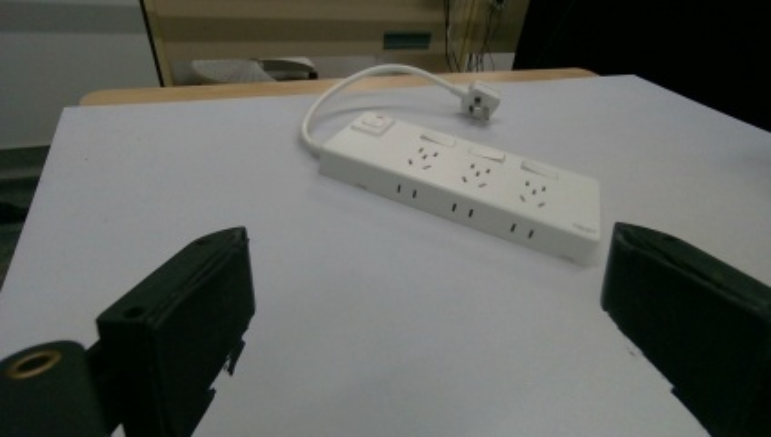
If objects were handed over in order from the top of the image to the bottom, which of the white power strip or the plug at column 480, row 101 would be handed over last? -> The white power strip
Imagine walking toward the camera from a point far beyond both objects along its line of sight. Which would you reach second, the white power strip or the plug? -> The white power strip
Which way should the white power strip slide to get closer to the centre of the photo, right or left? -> Left
